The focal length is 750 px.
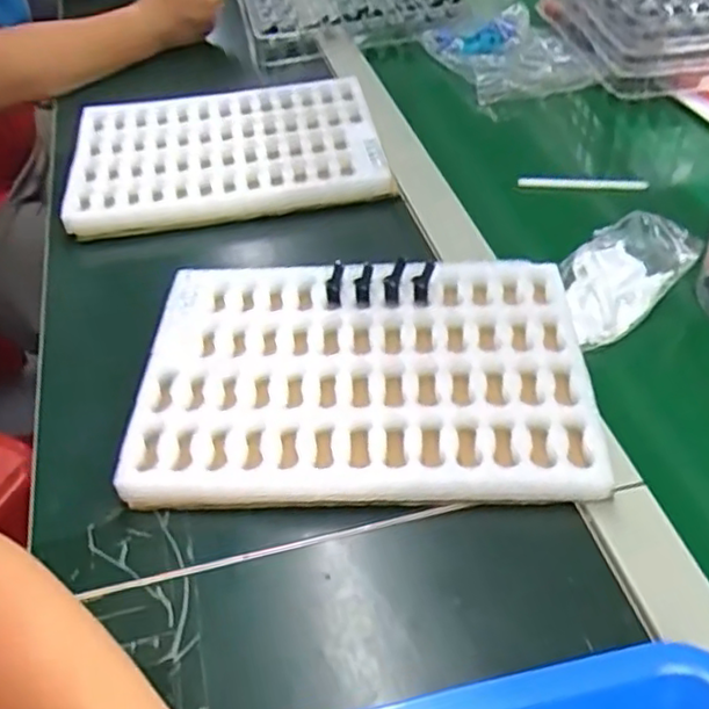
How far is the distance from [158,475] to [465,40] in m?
0.624

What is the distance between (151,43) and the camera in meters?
0.855

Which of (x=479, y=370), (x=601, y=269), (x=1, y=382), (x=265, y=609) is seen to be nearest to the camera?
(x=265, y=609)

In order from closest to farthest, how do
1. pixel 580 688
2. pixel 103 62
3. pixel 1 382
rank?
pixel 580 688 → pixel 103 62 → pixel 1 382

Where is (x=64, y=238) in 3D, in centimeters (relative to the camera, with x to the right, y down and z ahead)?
(-23.6, -9.4, 60.8)

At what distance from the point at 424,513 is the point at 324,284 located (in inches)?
7.33

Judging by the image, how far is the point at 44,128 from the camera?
109.6 cm

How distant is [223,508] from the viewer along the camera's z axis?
0.424 meters

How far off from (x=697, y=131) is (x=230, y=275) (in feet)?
1.741

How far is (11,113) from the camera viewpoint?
76.6 centimetres

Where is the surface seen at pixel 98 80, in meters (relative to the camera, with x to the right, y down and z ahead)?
(-0.270, -0.288, 0.787)

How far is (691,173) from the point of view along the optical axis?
804mm

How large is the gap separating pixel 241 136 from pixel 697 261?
398 millimetres

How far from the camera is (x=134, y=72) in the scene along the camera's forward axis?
2.617 feet

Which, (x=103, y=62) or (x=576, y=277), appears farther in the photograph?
(x=103, y=62)

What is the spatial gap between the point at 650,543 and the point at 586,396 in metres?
0.088

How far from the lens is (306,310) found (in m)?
0.511

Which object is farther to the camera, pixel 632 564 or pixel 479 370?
pixel 479 370

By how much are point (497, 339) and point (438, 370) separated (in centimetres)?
5.3

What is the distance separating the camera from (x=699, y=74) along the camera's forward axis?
0.716 meters

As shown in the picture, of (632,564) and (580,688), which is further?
(632,564)

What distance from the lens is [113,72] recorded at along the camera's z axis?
0.784 metres

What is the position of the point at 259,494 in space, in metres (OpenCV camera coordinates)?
(-0.053, 0.078, 0.419)
